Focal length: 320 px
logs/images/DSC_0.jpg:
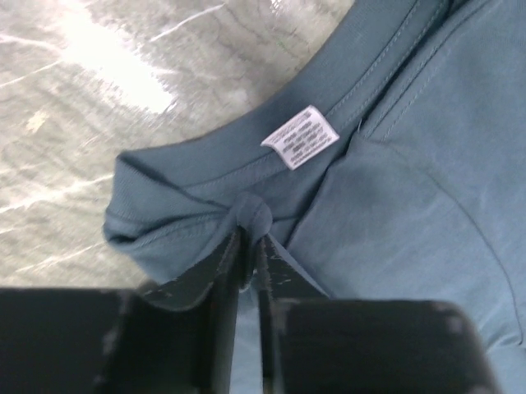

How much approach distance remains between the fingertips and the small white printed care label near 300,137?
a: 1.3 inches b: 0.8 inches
a: 1.3 inches
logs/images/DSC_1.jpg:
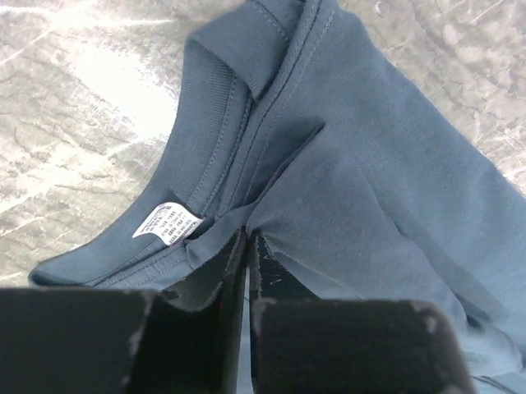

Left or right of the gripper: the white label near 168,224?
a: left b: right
a: left
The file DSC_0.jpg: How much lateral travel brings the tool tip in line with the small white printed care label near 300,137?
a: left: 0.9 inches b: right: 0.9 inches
b: right: 0.9 inches
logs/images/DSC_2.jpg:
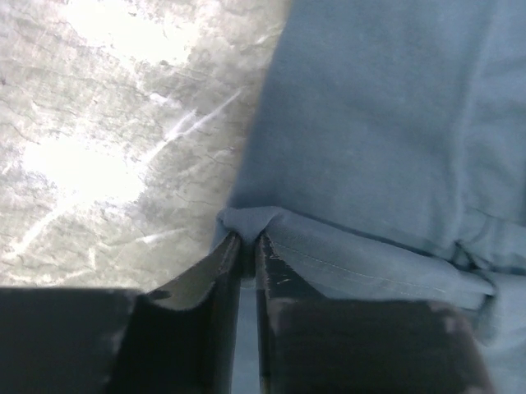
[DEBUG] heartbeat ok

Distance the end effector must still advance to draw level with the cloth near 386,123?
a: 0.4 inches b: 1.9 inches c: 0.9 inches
b: 1.9 inches
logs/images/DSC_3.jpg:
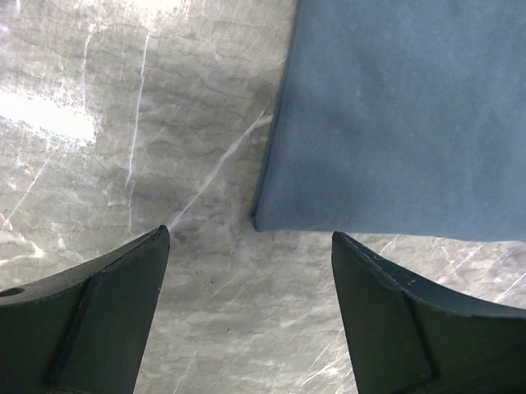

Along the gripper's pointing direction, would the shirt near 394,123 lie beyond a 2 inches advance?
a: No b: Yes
b: Yes
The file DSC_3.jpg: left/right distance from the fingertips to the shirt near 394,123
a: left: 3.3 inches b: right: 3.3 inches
b: right: 3.3 inches
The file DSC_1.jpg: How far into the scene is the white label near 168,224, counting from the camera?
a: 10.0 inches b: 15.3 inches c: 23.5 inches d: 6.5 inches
d: 6.5 inches
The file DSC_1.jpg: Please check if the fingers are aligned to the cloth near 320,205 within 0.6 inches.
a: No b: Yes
a: No
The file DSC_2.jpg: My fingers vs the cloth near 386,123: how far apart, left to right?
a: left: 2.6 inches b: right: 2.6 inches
b: right: 2.6 inches
